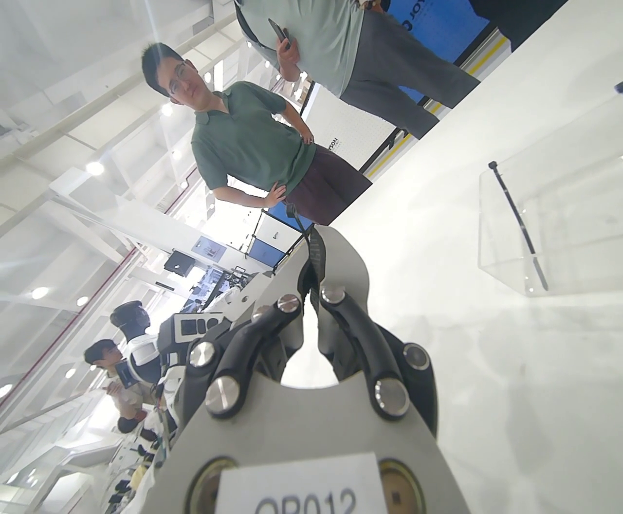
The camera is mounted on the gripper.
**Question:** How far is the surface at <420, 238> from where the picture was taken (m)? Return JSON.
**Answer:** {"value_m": 0.286}

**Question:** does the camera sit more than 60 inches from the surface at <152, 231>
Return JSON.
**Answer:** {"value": true}

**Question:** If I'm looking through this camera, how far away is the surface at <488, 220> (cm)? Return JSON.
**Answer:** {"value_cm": 17.3}

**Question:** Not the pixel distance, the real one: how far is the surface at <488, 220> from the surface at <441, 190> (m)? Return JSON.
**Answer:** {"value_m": 0.133}

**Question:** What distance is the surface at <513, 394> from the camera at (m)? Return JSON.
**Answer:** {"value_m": 0.133}

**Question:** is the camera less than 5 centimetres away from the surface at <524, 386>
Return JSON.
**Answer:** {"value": false}

